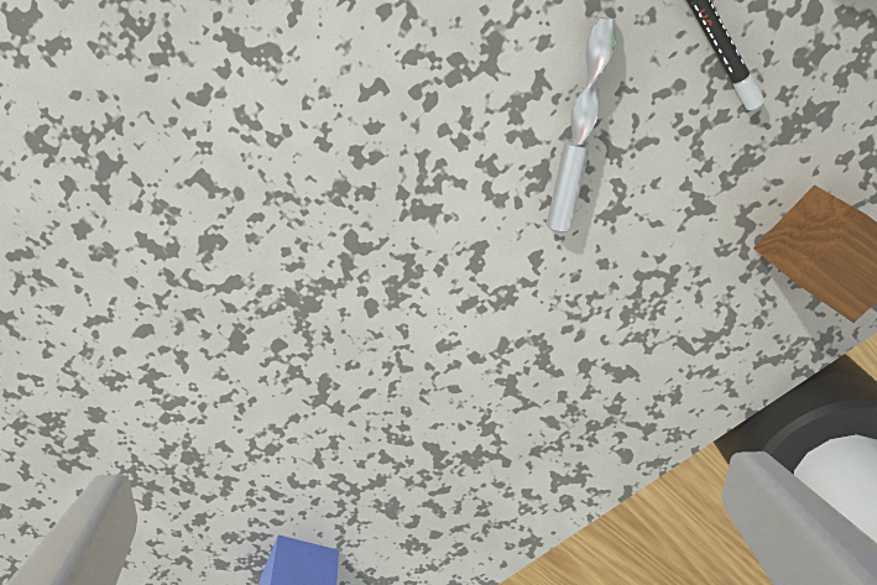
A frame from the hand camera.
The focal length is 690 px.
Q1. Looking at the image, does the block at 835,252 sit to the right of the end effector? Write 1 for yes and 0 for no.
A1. 1

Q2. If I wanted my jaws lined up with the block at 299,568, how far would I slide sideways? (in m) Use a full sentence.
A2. Centering the tool tip on the block at 299,568 calls for a sideways translation of 0.048m left.

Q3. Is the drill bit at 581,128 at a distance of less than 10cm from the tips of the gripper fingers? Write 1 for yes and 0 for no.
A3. 0

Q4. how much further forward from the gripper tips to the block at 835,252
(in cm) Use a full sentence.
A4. To be level with the block at 835,252, the gripper must still advance 16.9cm.

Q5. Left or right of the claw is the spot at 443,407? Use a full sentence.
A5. Relative to the gripper, the spot at 443,407 is on the right.

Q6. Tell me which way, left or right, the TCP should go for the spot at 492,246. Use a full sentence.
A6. The lateral correction needed for the spot at 492,246 is to the right.

